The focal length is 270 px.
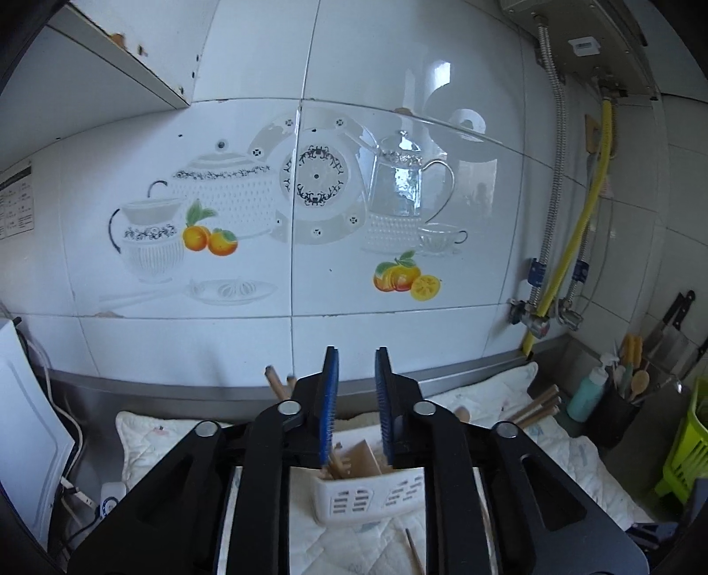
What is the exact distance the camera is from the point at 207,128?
22.1 cm

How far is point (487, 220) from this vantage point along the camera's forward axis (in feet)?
1.17

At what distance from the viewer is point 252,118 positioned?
0.23 m

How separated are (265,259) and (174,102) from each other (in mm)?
207

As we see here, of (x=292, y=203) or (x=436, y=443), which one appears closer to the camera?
(x=436, y=443)

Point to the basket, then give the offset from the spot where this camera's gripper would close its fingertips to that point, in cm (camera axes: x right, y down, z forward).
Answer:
(367, 498), offset (1.2, 19.1, 9.6)

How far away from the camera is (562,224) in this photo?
0.41 metres

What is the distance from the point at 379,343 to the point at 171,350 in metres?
0.29

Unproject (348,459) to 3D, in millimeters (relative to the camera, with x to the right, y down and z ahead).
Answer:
(-10, 194, 262)

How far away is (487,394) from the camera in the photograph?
445 mm

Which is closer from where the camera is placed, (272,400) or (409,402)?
(409,402)

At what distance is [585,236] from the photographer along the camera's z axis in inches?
15.31

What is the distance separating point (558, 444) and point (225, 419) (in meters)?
0.58

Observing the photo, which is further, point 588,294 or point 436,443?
point 588,294

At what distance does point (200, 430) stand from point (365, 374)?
1.144ft

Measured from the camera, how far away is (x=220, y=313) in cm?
29.9

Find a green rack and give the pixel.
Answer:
[686, 447]

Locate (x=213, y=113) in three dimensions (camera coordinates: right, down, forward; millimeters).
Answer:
(-152, -183, 217)

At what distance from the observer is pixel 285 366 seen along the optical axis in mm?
351
